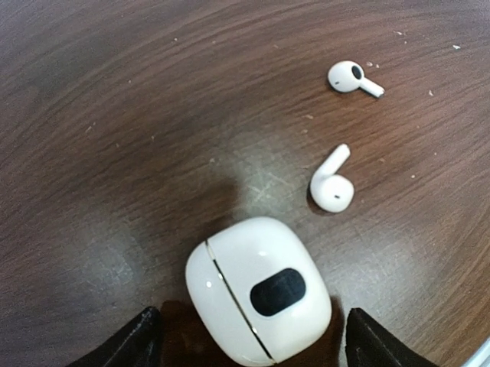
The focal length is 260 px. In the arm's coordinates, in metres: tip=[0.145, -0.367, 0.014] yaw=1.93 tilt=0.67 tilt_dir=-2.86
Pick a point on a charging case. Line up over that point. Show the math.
Charging case: pixel (257, 290)
Where the gripper would land: (254, 324)
Gap right in the image ≈ 0.000 m
Gap up in the image ≈ 0.017 m
Image right, in the arm's axes = (cos(yaw), sin(yaw)) = (cos(1.93), sin(1.93)) = (-0.352, 0.936)
Image up, in the arm's axes = (-sin(yaw), cos(yaw)) = (-0.936, -0.352)
Move = gap right × image right + gap up × image up = 0.000 × (-0.352, 0.936) + 0.017 × (-0.936, -0.352) = (-0.016, -0.006) m
Target = tip + move = (0.145, -0.367) + (-0.016, -0.006) = (0.129, -0.373) m
Length of the move = √((-0.016)² + (-0.006)²) = 0.017 m
Already lined up (within 0.02 m)? 0.017 < 0.02, so yes
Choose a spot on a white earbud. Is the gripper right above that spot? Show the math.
White earbud: pixel (332, 191)
Where the gripper would land: (254, 324)
Gap right in the image ≈ 0.030 m
Gap up in the image ≈ 0.053 m
Image right, in the arm's axes = (cos(yaw), sin(yaw)) = (cos(1.93), sin(1.93)) = (-0.352, 0.936)
Image up, in the arm's axes = (-sin(yaw), cos(yaw)) = (-0.936, -0.352)
Move = gap right × image right + gap up × image up = 0.030 × (-0.352, 0.936) + 0.053 × (-0.936, -0.352) = (-0.060, 0.009) m
Target = tip + move = (0.145, -0.367) + (-0.060, 0.009) = (0.085, -0.358) m
Length of the move = √((-0.060)² + 0.009²) = 0.061 m
Lined up (within 0.02 m)? 0.061 ≥ 0.02, so no
